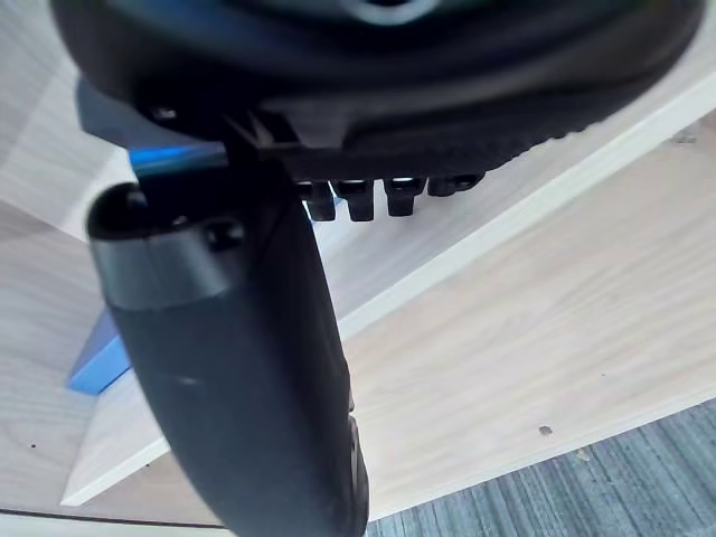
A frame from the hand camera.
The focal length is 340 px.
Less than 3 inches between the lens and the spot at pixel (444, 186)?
No.
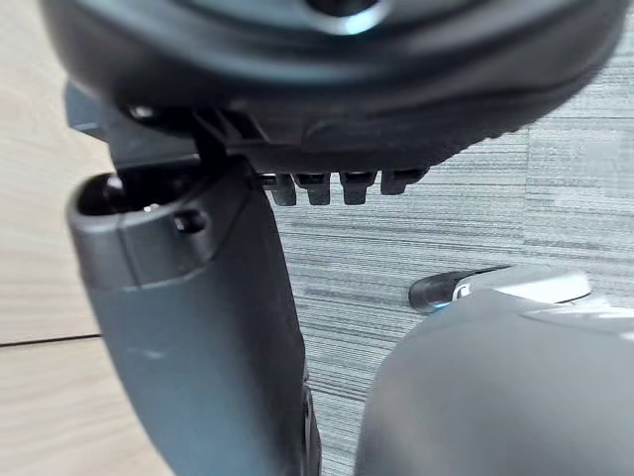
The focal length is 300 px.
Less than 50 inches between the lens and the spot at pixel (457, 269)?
Yes.
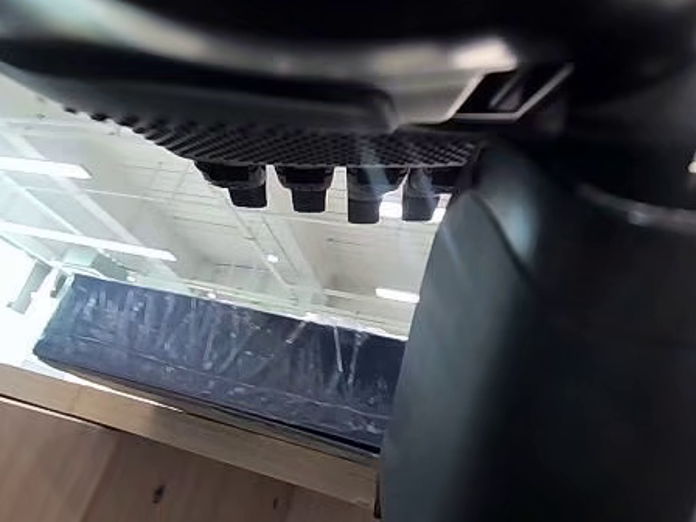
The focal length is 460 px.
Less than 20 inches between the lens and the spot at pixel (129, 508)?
Yes.
